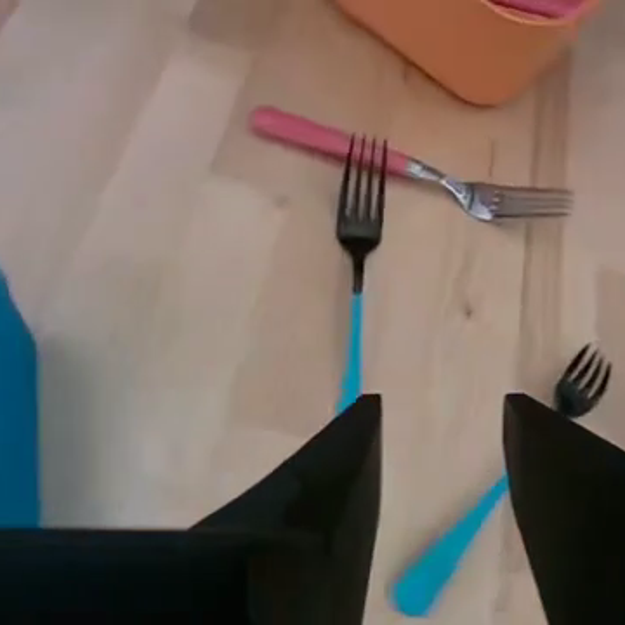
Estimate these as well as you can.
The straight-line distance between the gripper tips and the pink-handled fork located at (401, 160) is 24.9 cm.
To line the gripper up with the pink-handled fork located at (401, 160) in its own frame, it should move 0.3 cm left and 3.0 cm up.
